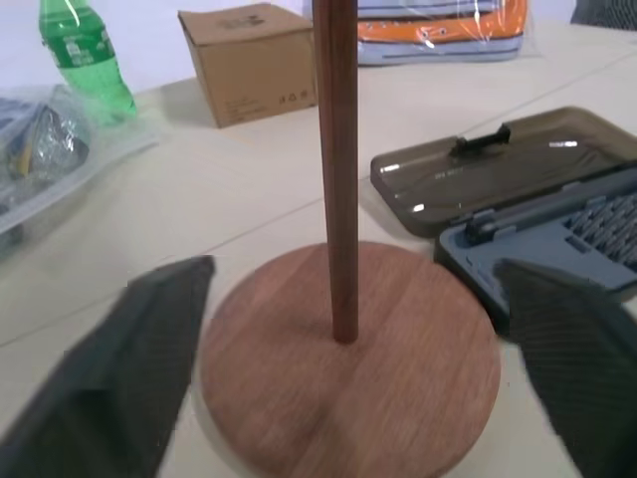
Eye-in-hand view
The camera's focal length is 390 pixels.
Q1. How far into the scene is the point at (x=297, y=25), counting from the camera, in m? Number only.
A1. 0.402

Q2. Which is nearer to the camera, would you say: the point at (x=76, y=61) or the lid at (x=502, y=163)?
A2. lid at (x=502, y=163)

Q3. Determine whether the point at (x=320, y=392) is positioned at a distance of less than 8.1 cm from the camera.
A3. No.

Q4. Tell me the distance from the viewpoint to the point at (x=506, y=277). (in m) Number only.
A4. 0.094

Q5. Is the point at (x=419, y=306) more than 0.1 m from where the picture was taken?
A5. Yes.

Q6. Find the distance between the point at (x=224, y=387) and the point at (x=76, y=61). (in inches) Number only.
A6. 15.5

